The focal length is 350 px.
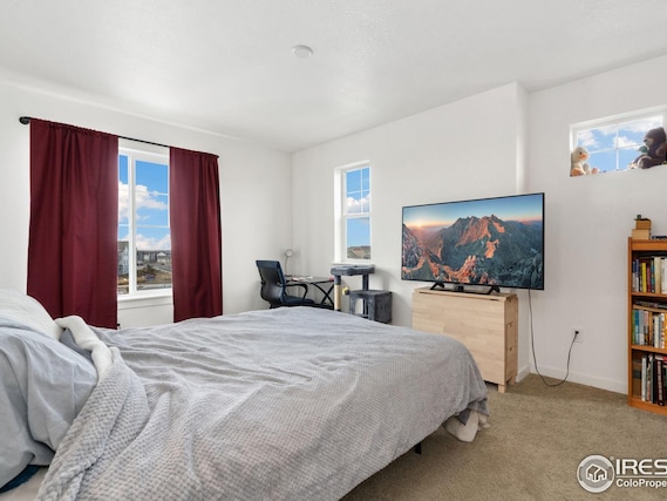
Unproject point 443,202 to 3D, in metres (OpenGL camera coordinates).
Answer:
(1.11, 0.48, -3.46)

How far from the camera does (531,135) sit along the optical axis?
3140 millimetres

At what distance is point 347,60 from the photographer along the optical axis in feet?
8.66

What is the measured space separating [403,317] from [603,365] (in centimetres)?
182

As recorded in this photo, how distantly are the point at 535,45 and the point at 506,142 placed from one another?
2.67 feet

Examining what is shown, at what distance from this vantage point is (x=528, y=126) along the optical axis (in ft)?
10.4

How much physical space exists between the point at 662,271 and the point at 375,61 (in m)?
2.52

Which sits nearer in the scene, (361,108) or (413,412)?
(413,412)

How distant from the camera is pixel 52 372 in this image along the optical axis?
105 centimetres

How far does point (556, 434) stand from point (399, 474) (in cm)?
110

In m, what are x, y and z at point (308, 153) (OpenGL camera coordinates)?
(-0.34, 1.40, -5.03)

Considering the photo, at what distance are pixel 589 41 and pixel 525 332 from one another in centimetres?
233

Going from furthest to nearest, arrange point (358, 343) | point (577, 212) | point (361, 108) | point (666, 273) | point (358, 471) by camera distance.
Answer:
point (361, 108), point (577, 212), point (666, 273), point (358, 343), point (358, 471)

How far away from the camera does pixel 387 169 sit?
13.2 ft

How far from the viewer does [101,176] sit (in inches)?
139

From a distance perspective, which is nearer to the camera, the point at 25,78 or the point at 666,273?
the point at 666,273

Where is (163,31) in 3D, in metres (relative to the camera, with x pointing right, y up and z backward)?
(-1.10, 1.42, -2.31)

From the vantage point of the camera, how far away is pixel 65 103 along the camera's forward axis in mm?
3378

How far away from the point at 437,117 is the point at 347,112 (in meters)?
0.93

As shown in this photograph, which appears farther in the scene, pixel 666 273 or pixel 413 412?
pixel 666 273

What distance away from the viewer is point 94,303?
11.3 ft

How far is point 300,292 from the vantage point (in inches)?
198

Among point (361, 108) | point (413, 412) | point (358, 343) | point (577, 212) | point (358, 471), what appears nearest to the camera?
point (358, 471)
